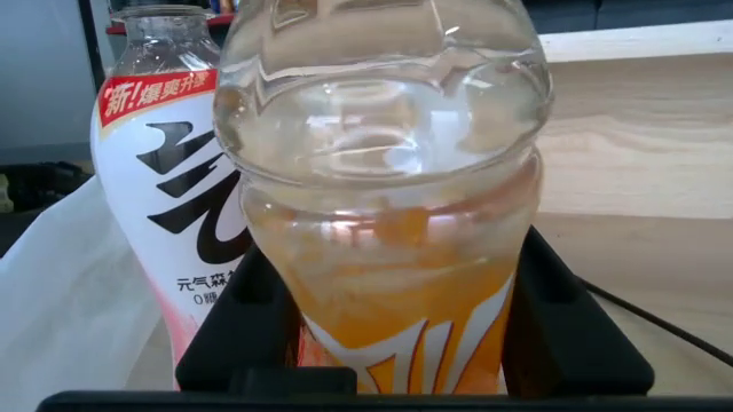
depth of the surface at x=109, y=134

0.117 meters

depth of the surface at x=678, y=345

0.233 meters

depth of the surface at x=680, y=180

0.365 meters

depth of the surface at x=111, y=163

0.119 meters

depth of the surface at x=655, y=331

0.245 meters

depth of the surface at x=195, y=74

0.120 meters

